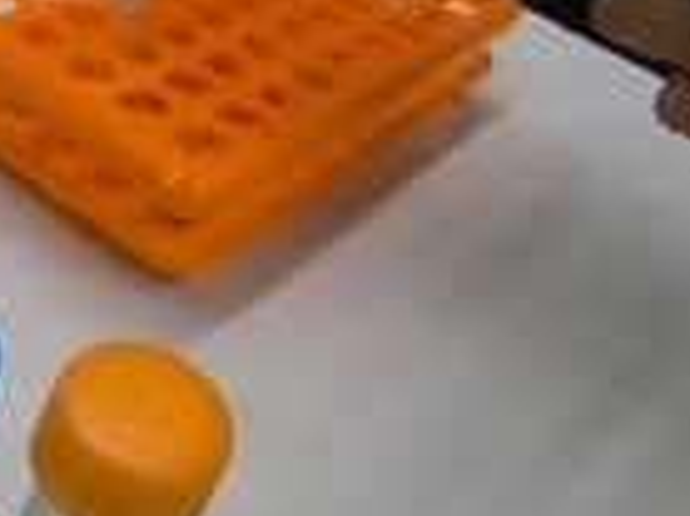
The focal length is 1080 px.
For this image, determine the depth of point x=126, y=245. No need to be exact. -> 32 cm.
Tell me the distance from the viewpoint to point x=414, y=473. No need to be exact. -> 31 cm.
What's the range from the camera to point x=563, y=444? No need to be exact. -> 34 cm.
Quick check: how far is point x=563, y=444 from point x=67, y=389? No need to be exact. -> 25 cm.
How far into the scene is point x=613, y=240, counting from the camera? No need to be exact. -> 44 cm.
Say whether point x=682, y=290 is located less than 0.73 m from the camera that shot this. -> Yes.
